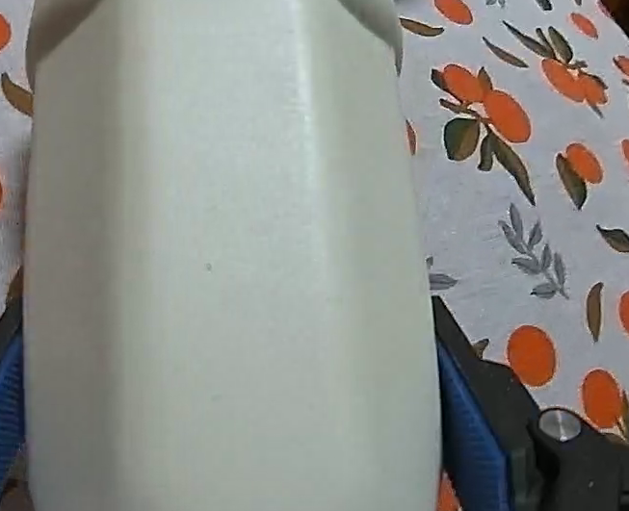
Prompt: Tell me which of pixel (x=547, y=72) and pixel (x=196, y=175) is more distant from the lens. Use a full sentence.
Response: Comparing how far pixel (x=547, y=72) and pixel (x=196, y=175) are from the camera, the farther is pixel (x=547, y=72).

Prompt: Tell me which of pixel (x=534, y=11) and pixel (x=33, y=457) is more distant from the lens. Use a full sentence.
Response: Comparing how far pixel (x=534, y=11) and pixel (x=33, y=457) are from the camera, the farther is pixel (x=534, y=11).

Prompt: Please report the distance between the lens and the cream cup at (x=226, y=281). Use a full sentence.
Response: Seen from the camera, the cream cup at (x=226, y=281) lies at a depth of 8.1 cm.

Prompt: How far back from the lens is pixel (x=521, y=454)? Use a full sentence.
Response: The camera is separated from pixel (x=521, y=454) by 7.8 cm.

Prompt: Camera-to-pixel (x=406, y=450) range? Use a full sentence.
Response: Along the camera's viewing axis, pixel (x=406, y=450) is 8.5 cm out.

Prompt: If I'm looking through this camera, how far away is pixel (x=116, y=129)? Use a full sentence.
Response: Pixel (x=116, y=129) sits 8.5 cm from the camera.

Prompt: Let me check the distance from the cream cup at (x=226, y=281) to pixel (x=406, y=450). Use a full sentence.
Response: Measured point to point, the cream cup at (x=226, y=281) and pixel (x=406, y=450) are 3.7 cm apart.

